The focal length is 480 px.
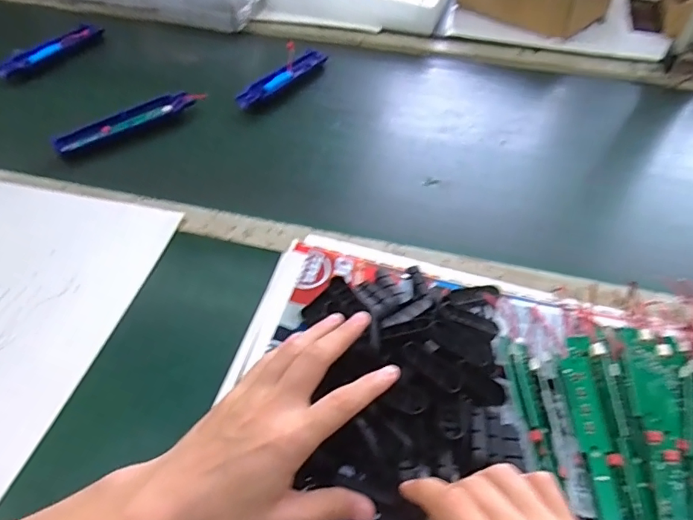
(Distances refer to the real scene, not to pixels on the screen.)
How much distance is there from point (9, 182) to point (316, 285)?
0.384 m

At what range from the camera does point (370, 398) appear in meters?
0.308

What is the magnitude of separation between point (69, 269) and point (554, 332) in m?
0.434

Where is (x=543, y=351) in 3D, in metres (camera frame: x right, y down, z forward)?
(0.156, 0.072, 0.376)

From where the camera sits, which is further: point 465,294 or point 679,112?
point 679,112

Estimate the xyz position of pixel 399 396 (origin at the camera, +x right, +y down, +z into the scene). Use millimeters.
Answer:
(36, 93, 326)

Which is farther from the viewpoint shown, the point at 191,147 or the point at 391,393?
the point at 191,147

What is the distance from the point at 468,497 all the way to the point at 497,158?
1.410 feet

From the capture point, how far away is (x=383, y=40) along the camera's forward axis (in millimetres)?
775

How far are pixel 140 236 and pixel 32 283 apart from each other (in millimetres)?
100

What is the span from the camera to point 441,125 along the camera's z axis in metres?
0.622

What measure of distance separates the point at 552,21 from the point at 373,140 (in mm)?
380

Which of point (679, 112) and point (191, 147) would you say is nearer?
point (191, 147)

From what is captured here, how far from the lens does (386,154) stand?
2.044 feet

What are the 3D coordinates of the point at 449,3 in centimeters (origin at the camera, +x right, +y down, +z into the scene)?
(16.7, -41.4, 76.7)

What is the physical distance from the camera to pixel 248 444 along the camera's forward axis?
0.916ft

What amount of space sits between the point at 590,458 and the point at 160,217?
431 millimetres

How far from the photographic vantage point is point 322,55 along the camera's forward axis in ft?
2.352

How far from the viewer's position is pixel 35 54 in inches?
27.83

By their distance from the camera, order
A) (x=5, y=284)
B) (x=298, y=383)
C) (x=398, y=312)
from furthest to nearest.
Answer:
(x=5, y=284) > (x=398, y=312) > (x=298, y=383)

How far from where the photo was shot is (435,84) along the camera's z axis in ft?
2.266

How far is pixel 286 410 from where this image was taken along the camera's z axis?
0.296 meters

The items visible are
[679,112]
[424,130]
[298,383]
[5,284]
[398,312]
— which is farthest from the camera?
[679,112]
